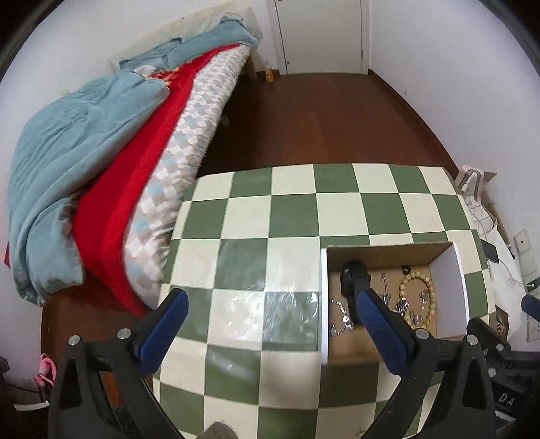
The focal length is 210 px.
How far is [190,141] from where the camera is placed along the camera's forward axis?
492 mm

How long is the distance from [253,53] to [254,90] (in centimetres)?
46.9

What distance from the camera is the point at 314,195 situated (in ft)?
1.106

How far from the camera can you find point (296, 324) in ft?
0.802

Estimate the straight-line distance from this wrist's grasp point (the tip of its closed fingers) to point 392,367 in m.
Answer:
0.089

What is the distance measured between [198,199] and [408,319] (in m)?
0.400

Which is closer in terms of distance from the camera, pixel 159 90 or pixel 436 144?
pixel 159 90

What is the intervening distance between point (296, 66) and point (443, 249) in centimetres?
218.3

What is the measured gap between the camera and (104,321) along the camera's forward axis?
708mm

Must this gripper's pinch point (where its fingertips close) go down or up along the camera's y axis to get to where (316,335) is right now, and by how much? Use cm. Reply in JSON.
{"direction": "down", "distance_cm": 10.0}

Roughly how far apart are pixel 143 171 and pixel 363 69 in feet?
7.536

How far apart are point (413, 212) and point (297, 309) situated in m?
0.249

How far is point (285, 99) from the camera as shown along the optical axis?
4.539 feet

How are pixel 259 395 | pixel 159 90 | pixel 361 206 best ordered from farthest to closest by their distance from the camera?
pixel 159 90
pixel 361 206
pixel 259 395

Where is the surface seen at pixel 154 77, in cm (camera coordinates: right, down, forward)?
(-93.0, -120.0, 110.9)

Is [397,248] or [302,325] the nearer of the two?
[397,248]

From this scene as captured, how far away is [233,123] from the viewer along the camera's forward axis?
1290mm

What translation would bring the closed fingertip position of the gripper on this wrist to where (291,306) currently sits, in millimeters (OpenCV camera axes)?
(26, 66, 126)

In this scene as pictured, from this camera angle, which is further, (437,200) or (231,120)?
(231,120)

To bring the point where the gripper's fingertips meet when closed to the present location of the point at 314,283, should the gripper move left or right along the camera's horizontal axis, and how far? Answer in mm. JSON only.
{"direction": "right", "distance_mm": 57}

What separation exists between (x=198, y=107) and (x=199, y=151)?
0.216 metres

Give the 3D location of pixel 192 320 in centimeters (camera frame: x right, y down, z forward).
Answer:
(-11.4, 13.2, 26.3)

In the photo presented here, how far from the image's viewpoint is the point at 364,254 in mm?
223

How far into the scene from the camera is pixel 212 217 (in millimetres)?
346

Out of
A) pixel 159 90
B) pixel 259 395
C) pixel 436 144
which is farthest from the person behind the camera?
pixel 436 144

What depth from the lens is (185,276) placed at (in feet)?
0.980

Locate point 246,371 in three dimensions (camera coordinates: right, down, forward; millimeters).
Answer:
(-32, 183, 220)
